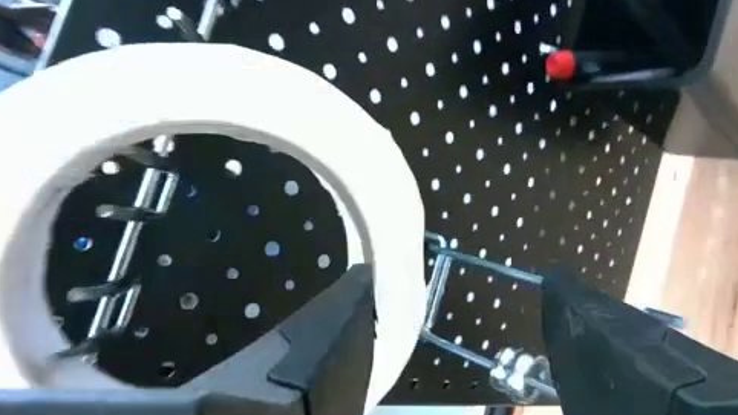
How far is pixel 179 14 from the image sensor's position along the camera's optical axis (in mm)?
166

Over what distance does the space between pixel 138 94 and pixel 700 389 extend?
0.360 ft

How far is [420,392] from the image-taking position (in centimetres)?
25.2

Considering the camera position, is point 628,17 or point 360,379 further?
point 628,17

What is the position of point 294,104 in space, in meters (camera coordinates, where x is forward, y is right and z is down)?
(0.112, -0.016, -0.023)

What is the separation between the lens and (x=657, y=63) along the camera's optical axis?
0.26 meters

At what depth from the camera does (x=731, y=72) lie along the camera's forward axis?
245mm

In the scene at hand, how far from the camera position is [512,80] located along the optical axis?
262 millimetres

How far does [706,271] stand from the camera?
1.201 ft

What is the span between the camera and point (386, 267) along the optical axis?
11.9cm

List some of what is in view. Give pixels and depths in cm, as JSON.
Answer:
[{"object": "white tape roll", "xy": [201, 215], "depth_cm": 17.1}]

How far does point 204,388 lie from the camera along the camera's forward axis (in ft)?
0.19

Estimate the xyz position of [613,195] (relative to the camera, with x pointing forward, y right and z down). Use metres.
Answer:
(0.349, 0.180, -0.009)

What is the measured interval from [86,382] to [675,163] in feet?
1.45

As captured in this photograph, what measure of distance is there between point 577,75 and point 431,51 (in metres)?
0.09

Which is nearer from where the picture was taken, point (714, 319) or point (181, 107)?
point (181, 107)

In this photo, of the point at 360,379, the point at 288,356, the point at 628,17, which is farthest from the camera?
the point at 628,17

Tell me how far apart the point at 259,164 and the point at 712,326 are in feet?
1.19
